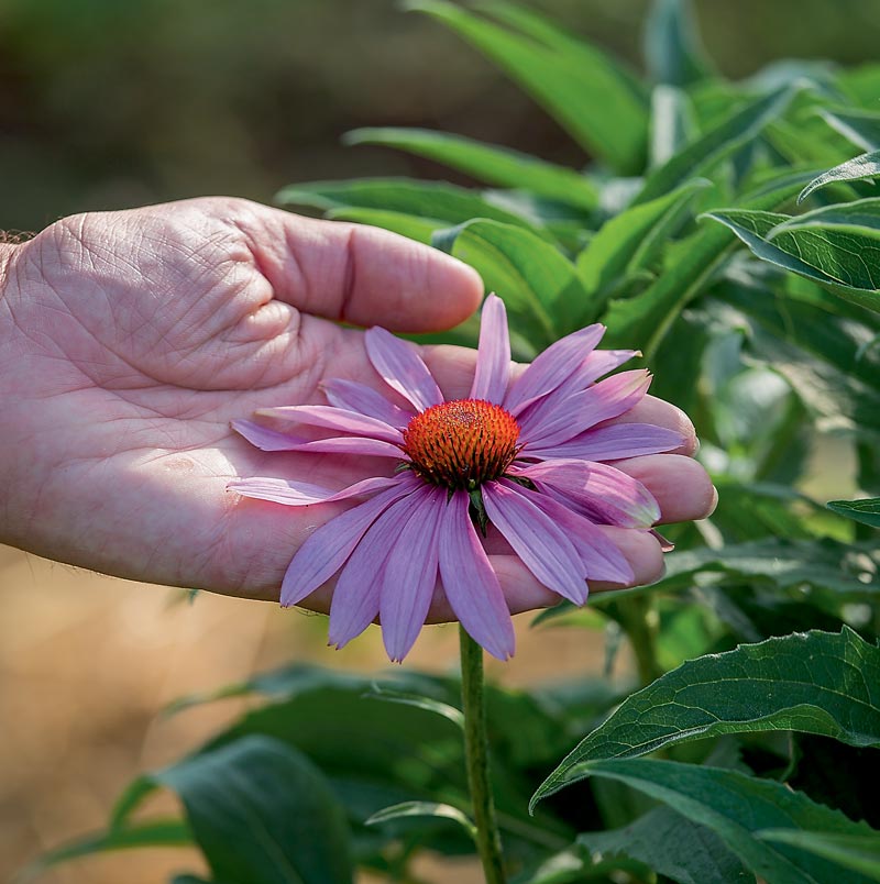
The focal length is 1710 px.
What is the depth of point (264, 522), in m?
0.434
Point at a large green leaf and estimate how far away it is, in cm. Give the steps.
Position in the image: (400, 200)
Endpoints: (279, 191), (548, 235)
Size in the image = √((548 - 279)² + (235 - 191)²) = 273 px
Actual size ≈ 8.0 cm
Distance from the camera = focal length × actual size / size in the image = 1710 × 8.0 / 273 = 50.1 cm
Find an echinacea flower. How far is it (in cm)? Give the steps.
Position in the image: (466, 483)
Endpoints: (285, 575), (668, 430)
Size in the image = √((668 - 285)² + (575 - 430)²) = 410 px
Actual size ≈ 10.3 cm
Distance from the camera = focal length × actual size / size in the image = 1710 × 10.3 / 410 = 43.0 cm
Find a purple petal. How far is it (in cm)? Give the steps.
Position in the image: (410, 574)
Endpoints: (393, 660), (430, 488)
Size in the image = √((430 - 393)² + (660 - 488)²) = 176 px
Actual size ≈ 4.2 cm
Distance from the camera = focal length × actual size / size in the image = 1710 × 4.2 / 176 = 40.8 cm
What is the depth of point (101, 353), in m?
0.489
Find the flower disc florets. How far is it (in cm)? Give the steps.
Position in the image: (461, 443)
Endpoints: (404, 450), (518, 437)
Size in the image = √((518 - 404)² + (450 - 437)²) = 115 px
Actual size ≈ 2.9 cm
Distance from the camera = focal length × actual size / size in the image = 1710 × 2.9 / 115 = 43.1 cm
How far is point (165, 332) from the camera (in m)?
0.489
